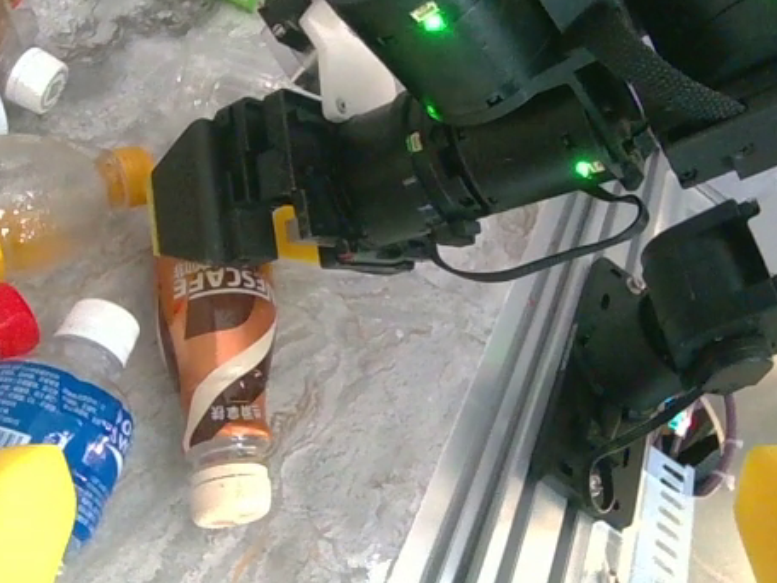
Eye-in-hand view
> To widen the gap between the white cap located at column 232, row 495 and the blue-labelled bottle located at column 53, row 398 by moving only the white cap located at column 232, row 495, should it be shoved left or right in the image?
right
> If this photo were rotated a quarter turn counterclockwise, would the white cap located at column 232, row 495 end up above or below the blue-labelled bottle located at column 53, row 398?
above
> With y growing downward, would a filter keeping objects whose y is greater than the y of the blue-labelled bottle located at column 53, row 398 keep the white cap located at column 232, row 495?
yes
